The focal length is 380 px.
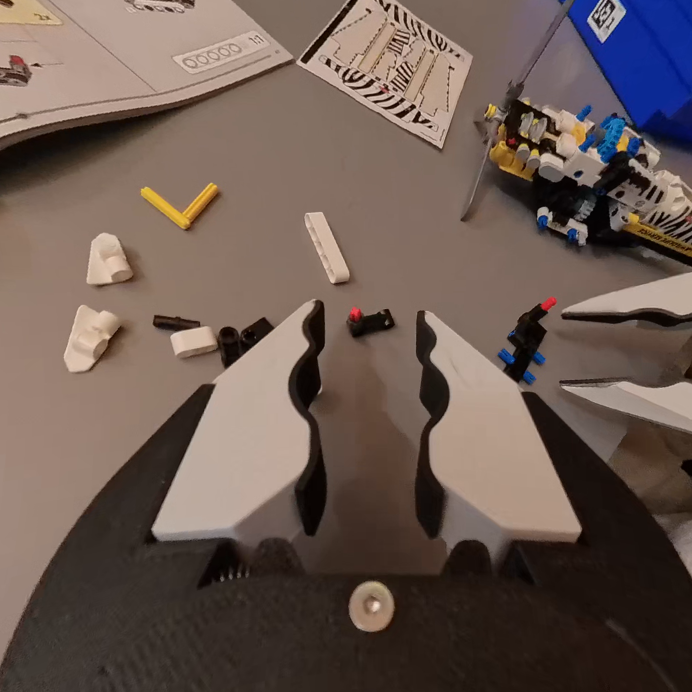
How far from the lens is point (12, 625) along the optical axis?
4.38 inches

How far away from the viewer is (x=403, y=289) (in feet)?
0.654

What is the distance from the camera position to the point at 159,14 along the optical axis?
0.216m

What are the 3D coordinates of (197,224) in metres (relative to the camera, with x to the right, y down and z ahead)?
(-0.065, -0.054, 0.176)

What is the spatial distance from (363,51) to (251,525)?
315mm

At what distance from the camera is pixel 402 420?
6.70 inches

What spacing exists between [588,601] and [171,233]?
0.182 metres

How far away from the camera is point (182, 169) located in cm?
18.5

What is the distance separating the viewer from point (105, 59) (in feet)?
0.615

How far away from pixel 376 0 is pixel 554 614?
1.309 feet

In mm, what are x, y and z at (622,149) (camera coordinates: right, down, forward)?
(169, -120, 217)

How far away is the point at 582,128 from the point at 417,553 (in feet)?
0.861

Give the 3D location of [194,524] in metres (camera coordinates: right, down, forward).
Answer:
(-0.025, 0.030, 0.066)

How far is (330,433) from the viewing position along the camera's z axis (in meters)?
0.158

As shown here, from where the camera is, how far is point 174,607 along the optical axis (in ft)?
0.171

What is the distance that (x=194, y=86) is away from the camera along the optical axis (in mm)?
203
